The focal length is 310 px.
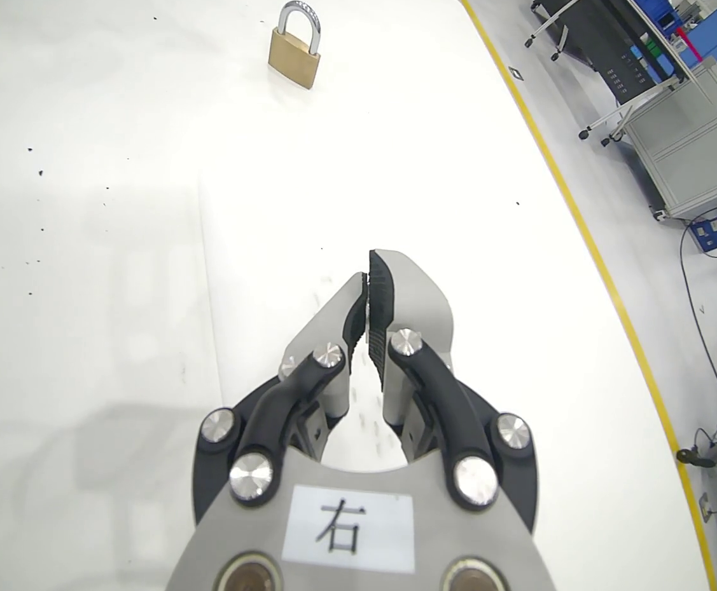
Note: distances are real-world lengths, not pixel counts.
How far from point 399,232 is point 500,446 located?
0.667 feet

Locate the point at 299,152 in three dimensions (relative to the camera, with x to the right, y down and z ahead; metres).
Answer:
(-0.046, -0.119, 0.241)

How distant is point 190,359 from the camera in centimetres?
17.1

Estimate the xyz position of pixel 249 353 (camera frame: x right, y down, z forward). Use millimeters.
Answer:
(-64, 34, 183)

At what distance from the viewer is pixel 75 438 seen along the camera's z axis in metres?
0.143

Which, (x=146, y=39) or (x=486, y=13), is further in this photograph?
(x=486, y=13)

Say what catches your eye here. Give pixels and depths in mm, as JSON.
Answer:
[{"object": "table", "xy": [100, 108], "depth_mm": 191}, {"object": "padlock", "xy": [294, 54], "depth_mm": 244}]

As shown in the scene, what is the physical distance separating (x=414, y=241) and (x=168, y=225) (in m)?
0.185

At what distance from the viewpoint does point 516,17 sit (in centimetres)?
261.1

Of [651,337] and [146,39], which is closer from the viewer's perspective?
[146,39]

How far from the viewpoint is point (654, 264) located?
82.06 inches

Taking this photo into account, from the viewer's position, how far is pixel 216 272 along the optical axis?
0.622 feet

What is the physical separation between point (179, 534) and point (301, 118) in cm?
29.8

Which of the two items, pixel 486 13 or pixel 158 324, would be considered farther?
pixel 486 13

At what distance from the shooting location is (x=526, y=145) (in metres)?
0.378

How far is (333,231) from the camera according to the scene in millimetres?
229

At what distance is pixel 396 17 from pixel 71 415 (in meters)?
0.521

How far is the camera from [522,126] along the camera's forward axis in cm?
38.9
